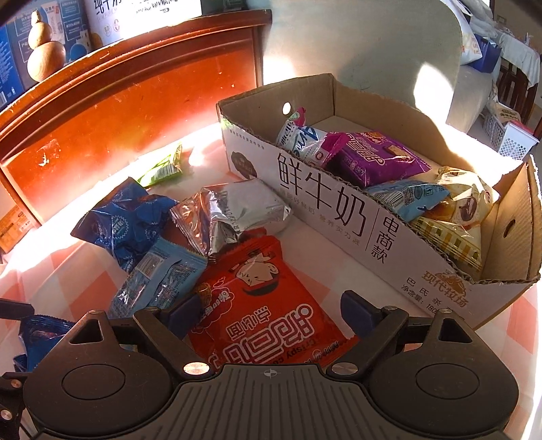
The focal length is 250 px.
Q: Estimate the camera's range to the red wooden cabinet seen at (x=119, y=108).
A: Its depth is about 25.6 centimeters.
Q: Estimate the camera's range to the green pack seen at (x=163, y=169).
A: Its depth is about 27.0 centimeters.
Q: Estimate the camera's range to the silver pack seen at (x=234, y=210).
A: Its depth is about 19.0 centimeters.
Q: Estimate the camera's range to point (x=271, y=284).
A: Its depth is about 15.5 centimeters.
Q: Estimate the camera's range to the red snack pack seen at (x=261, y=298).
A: Its depth is about 14.9 centimeters.
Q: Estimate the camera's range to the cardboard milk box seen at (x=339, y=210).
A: Its depth is about 17.1 centimeters.
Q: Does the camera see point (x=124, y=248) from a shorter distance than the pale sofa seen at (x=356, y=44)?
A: Yes
